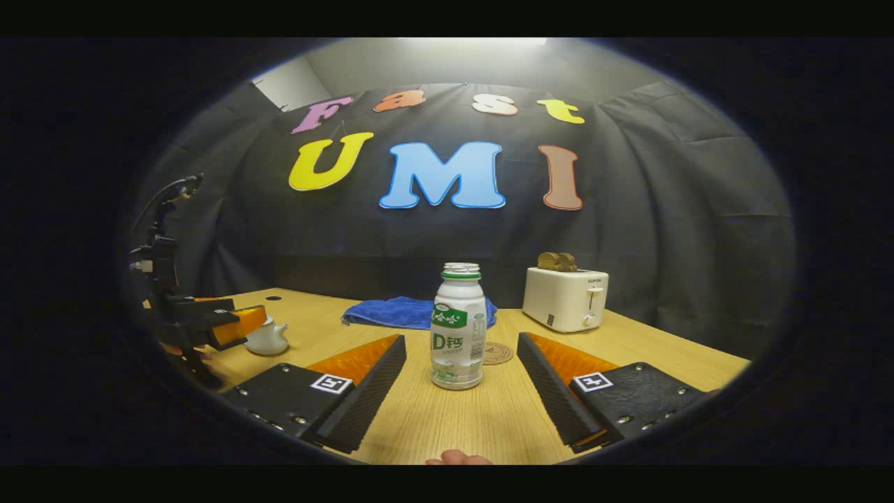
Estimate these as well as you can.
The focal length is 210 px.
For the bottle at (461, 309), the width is 0.061 metres.
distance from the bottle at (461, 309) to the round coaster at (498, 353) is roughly 0.187 metres
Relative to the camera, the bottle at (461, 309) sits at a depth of 0.213 metres.
